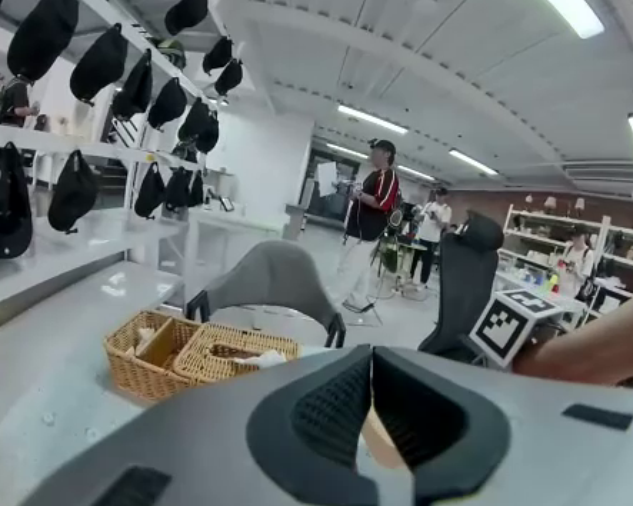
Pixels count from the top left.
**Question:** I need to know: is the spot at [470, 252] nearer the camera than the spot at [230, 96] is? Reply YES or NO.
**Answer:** YES

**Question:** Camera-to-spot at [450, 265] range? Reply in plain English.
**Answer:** Estimated at 0.82 metres.

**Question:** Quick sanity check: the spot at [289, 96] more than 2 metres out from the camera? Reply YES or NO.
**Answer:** YES

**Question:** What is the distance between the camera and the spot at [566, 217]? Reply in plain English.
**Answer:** 2.04 metres from the camera.

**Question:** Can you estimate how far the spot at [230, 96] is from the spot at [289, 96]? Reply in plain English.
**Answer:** About 1.71 metres, straight-line.

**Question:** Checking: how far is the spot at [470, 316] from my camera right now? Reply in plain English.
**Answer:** About 0.89 metres.

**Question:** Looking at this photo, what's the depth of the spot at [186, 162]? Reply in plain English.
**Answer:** It's about 1.27 metres away.

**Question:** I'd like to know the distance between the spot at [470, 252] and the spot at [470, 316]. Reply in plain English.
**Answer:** About 0.34 metres, straight-line.

